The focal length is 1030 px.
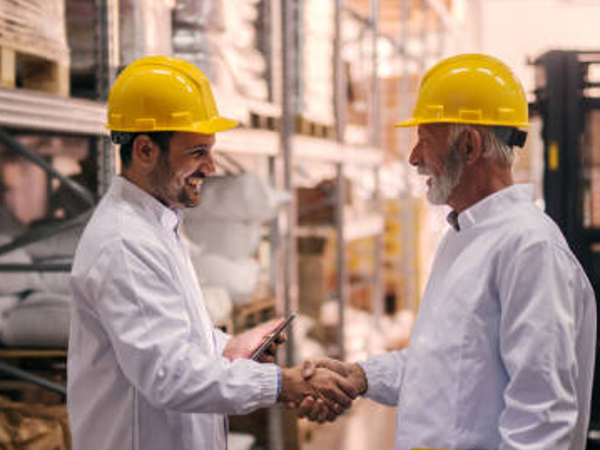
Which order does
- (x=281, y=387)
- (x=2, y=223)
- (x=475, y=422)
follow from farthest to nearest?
(x=2, y=223) → (x=281, y=387) → (x=475, y=422)

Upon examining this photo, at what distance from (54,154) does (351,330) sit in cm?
364

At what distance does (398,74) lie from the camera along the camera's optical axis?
1286 centimetres

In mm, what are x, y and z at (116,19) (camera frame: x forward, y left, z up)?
(4725, 835, 933)

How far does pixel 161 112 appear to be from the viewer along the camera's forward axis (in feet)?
9.50

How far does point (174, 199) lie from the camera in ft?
9.50

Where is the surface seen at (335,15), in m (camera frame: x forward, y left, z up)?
(8.68, -0.29, 1.74)

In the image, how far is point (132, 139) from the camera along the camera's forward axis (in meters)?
2.93

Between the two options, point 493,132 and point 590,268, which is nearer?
point 493,132

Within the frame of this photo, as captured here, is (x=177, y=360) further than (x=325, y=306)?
No

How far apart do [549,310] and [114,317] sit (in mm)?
1063

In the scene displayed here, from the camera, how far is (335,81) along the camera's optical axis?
8.87m

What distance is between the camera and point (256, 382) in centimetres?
270

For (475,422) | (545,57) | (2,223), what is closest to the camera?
(475,422)

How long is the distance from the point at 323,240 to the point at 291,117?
1.94m

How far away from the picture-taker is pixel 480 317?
2.33 metres

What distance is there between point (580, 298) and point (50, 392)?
2.93 m

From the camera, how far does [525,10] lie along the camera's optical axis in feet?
67.1

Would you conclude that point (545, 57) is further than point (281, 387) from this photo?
Yes

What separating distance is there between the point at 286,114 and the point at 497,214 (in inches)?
194

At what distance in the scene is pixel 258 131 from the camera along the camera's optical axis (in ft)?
21.5

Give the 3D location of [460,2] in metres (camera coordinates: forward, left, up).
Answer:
(15.27, -2.36, 3.27)

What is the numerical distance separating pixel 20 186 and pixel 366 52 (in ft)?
21.5
